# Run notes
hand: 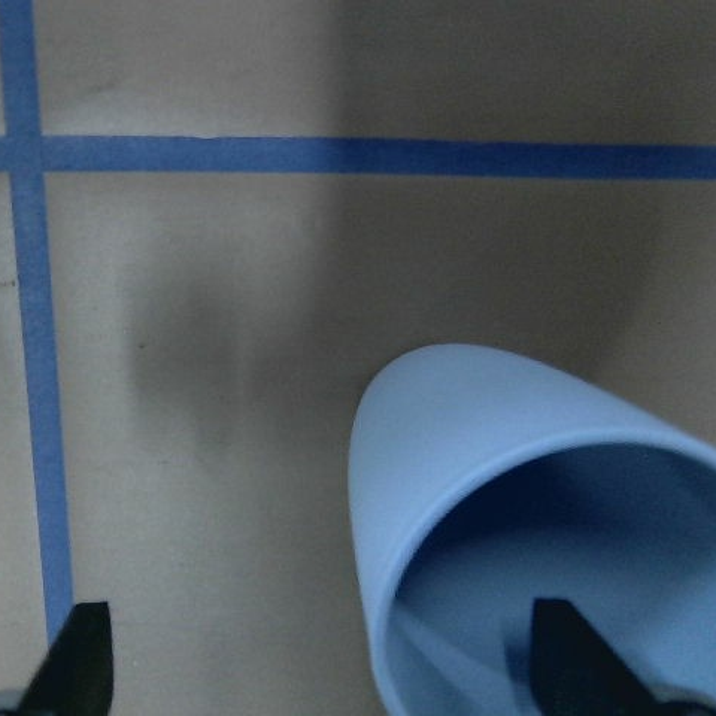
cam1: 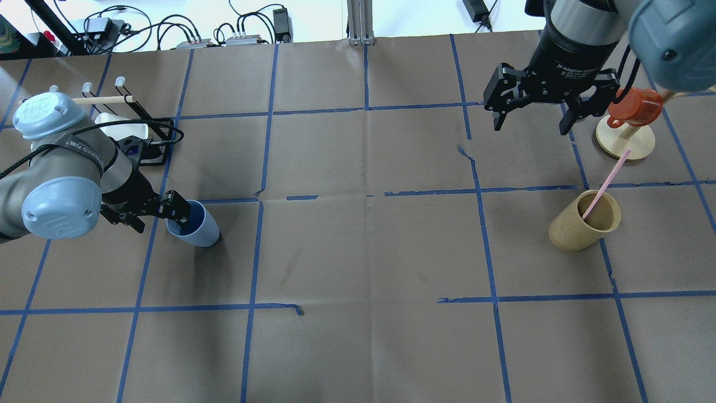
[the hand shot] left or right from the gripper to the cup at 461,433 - right
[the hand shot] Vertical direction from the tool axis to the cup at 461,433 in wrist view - up
